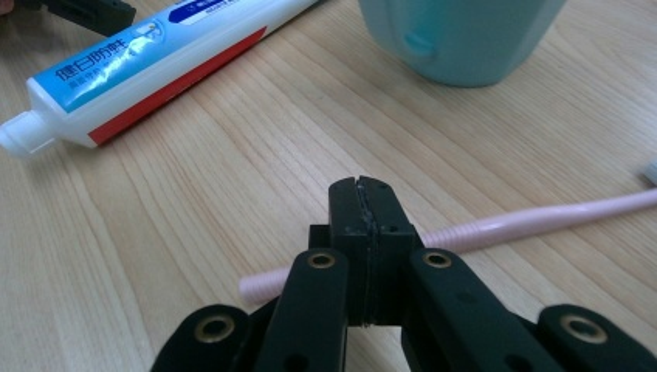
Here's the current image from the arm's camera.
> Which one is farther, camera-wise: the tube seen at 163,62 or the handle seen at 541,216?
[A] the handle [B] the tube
B
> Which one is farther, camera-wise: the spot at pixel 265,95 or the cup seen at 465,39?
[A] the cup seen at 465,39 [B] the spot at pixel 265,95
B
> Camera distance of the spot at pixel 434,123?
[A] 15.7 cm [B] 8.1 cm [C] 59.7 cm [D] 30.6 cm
A
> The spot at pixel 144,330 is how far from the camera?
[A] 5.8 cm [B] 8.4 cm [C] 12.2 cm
C
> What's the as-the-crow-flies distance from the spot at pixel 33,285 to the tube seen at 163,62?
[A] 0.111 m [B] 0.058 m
A
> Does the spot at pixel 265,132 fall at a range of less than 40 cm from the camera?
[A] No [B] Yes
B
